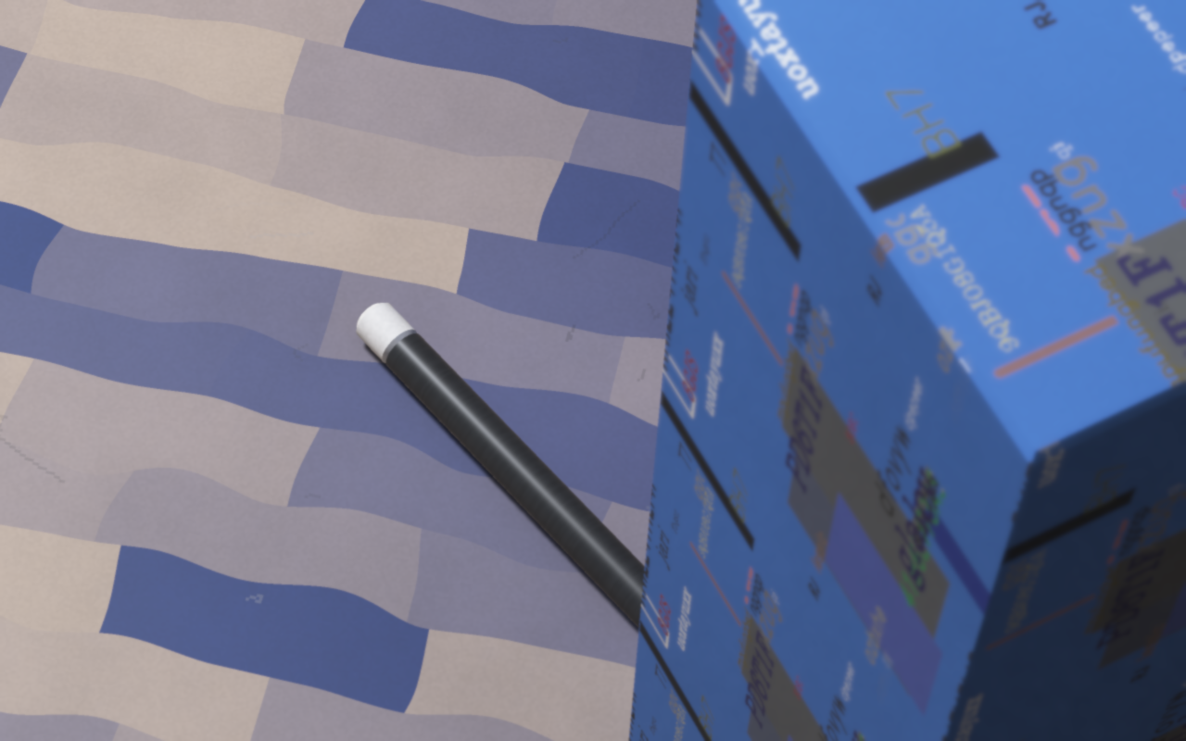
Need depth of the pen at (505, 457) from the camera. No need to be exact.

50 centimeters

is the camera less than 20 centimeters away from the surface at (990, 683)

no

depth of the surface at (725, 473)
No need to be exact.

35 centimeters

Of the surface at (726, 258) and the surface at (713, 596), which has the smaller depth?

the surface at (726, 258)

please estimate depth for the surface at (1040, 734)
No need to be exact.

34 centimeters

